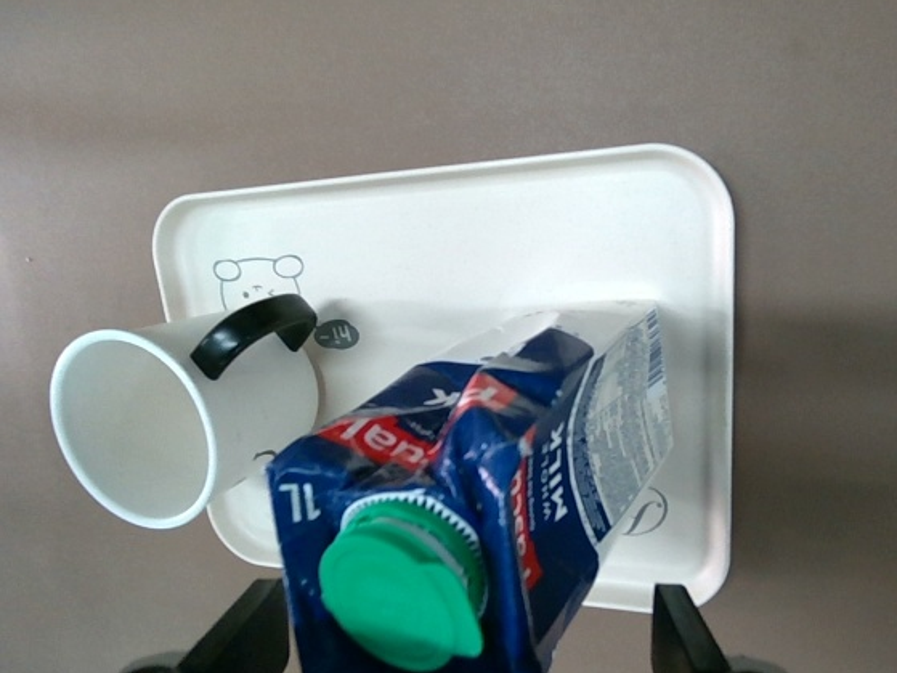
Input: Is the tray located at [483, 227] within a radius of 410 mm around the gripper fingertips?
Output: Yep.
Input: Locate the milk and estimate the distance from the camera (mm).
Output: [467, 518], 113 mm
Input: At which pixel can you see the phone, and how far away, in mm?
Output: I'd need a view that shows the phone, and this one doesn't.
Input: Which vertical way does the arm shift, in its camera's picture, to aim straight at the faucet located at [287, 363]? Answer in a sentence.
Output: I'd need a view that shows the faucet, and this one doesn't.
